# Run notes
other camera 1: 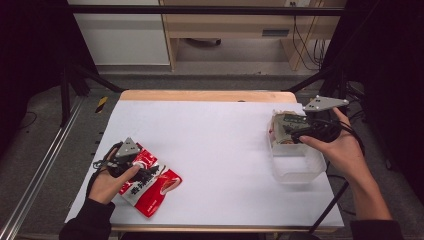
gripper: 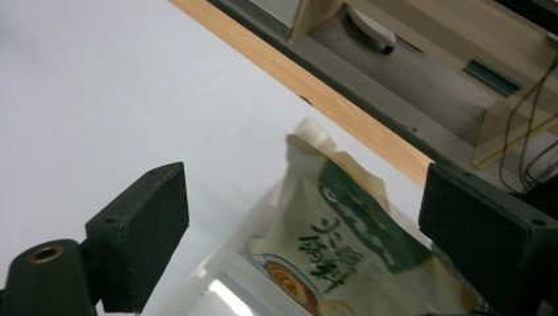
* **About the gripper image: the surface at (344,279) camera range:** 22 centimetres.
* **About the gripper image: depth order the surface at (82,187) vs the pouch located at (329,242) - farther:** The surface at (82,187).
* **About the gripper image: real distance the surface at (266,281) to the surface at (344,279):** 9 centimetres.
